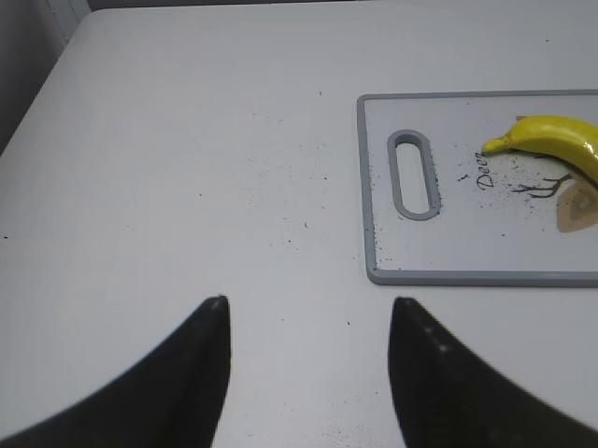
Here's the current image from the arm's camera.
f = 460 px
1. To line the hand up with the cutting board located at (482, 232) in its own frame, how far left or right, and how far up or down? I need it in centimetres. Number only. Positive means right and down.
14.8, 8.1
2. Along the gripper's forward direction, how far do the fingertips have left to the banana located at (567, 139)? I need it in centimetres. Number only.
30.3
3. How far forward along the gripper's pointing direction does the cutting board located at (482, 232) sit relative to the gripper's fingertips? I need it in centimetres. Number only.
25.4
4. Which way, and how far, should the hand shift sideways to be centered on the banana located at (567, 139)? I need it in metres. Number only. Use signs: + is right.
0.230
